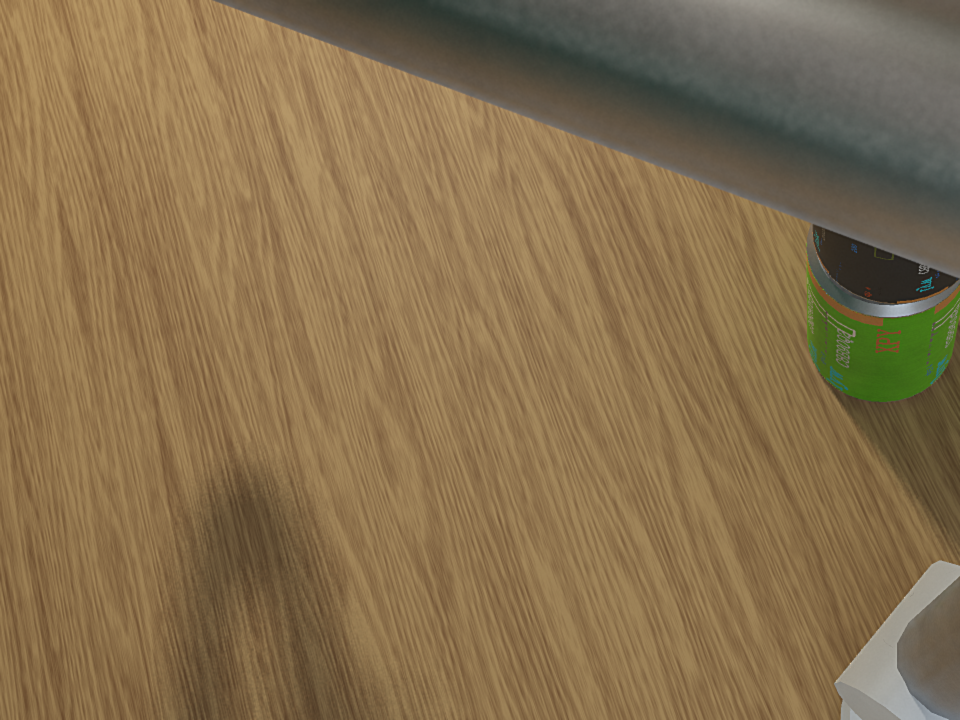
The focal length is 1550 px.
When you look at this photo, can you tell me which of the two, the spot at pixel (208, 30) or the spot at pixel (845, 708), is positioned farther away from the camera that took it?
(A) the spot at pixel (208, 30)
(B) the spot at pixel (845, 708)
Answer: (A)
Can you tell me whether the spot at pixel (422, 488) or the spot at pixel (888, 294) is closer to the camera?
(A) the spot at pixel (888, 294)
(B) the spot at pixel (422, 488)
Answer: (A)
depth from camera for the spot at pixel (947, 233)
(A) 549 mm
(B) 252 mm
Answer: (B)
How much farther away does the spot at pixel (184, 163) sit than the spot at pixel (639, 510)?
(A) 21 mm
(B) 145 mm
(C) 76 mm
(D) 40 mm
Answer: (B)
